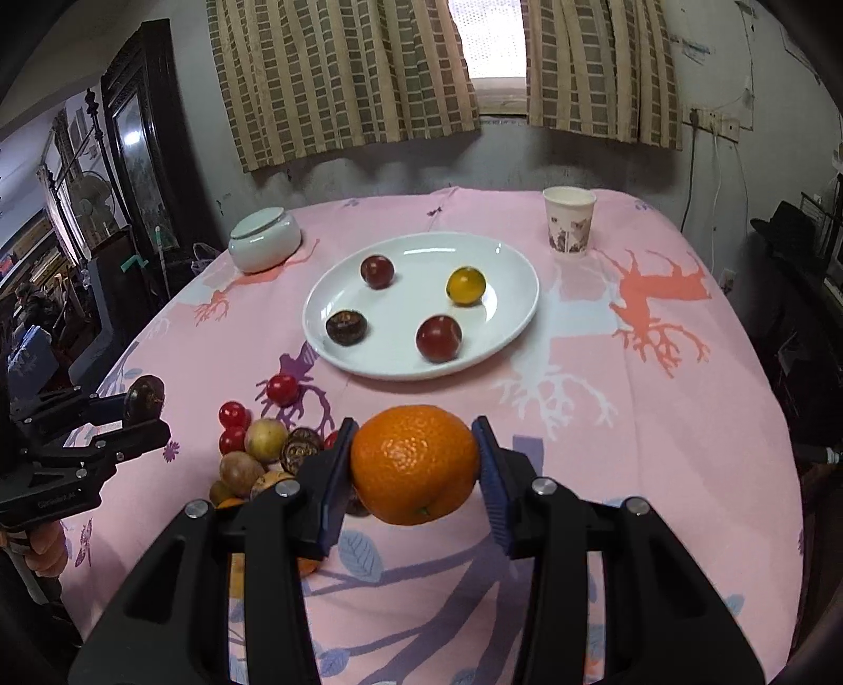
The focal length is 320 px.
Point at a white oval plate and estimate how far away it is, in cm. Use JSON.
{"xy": [506, 338], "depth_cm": 26.1}
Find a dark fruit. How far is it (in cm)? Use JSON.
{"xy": [145, 393], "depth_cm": 14.1}
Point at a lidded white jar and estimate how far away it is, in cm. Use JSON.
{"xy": [265, 240], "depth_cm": 48.4}
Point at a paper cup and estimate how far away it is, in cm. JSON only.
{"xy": [569, 222], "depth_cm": 35.0}
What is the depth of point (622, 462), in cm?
19.2
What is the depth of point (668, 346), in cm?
24.4
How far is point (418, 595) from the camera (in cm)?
15.9
